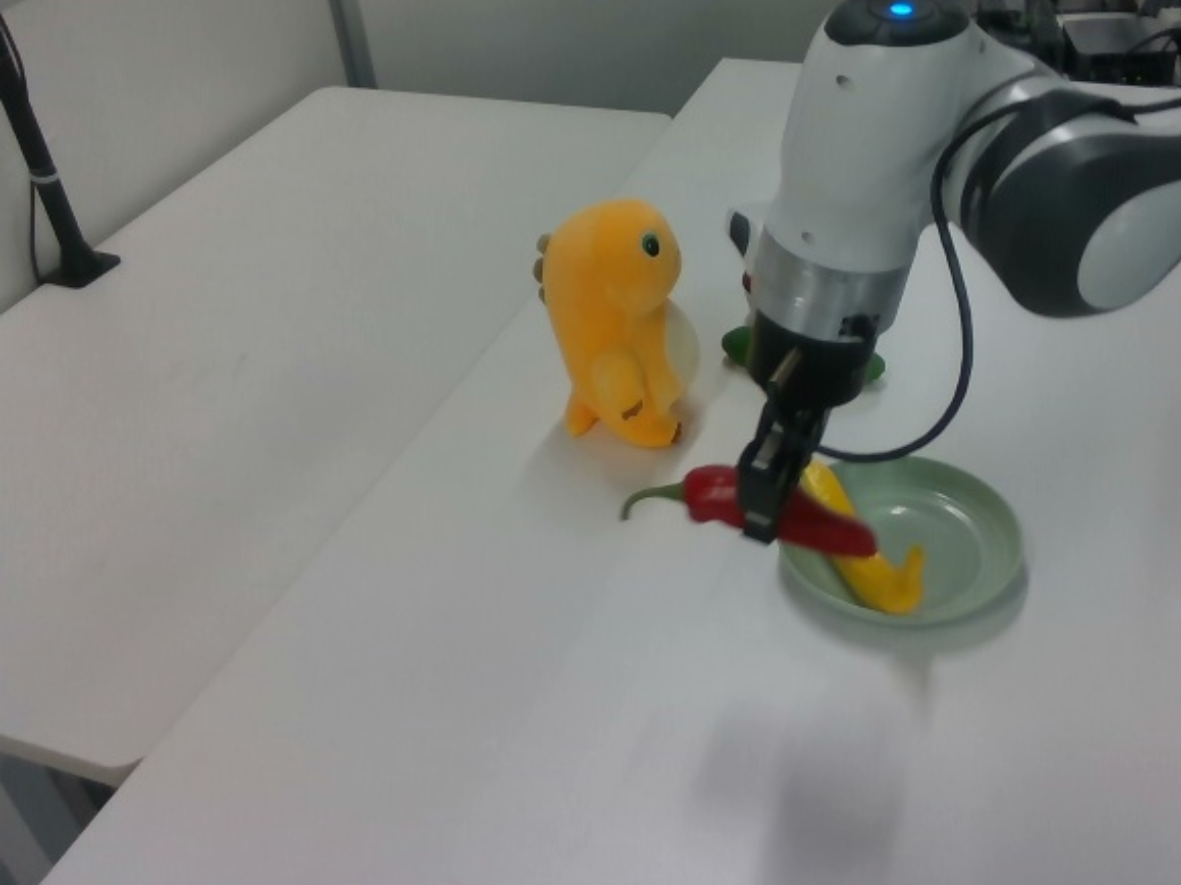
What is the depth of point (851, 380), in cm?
73.0
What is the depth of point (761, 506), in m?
0.778
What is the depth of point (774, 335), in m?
0.720
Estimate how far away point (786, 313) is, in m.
0.698
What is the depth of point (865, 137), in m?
0.622
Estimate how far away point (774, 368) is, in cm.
72.9
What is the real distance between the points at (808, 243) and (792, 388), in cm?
9.9
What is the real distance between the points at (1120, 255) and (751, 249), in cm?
21.2
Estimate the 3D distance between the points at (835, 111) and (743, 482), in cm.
23.6
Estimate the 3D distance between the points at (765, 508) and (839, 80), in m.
0.272
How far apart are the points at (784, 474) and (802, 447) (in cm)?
2.3
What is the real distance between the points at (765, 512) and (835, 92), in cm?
27.0
